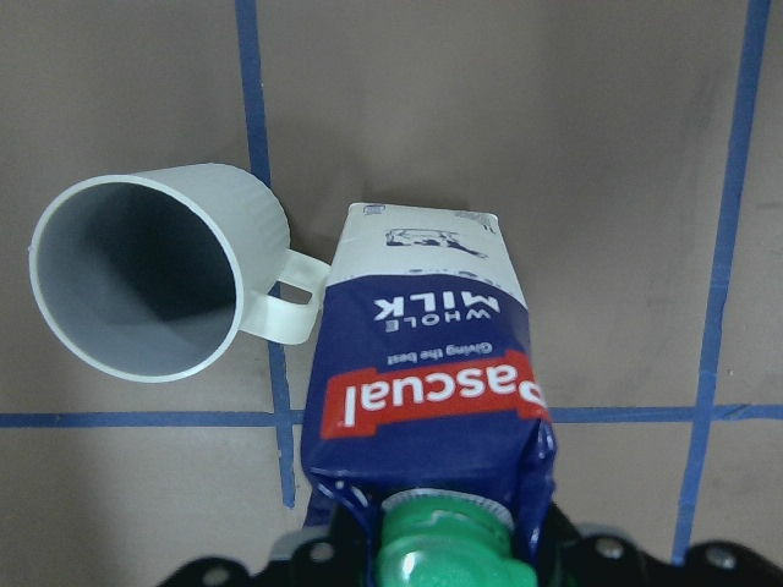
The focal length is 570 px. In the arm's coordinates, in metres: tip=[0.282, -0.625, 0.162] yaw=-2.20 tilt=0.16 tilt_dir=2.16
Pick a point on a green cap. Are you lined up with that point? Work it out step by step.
Green cap: at (444, 538)
Where the gripper would land: (431, 329)
Offset right in the picture ~ 0.001 m
Offset up in the picture ~ 0.016 m (measured parallel to the ground, though from here the point appears below the landing spot)
Picture right, in the arm's axes = (cos(yaw), sin(yaw)) = (cos(-2.20), sin(-2.20)) = (-0.589, -0.808)
Picture up, in the arm's axes = (-sin(yaw), cos(yaw)) = (0.808, -0.589)
Move = offset right * picture right + offset up * picture up = 0.001 * (-0.589, -0.808) + 0.016 * (0.808, -0.589) = (0.012, -0.010) m
New position = tip + move = (0.282, -0.625) + (0.012, -0.010) = (0.294, -0.635) m
Length of the move = sqrt(0.012**2 + (-0.010)**2) = 0.016 m
Lined up (within 0.02 m)? 0.016 < 0.02, so yes
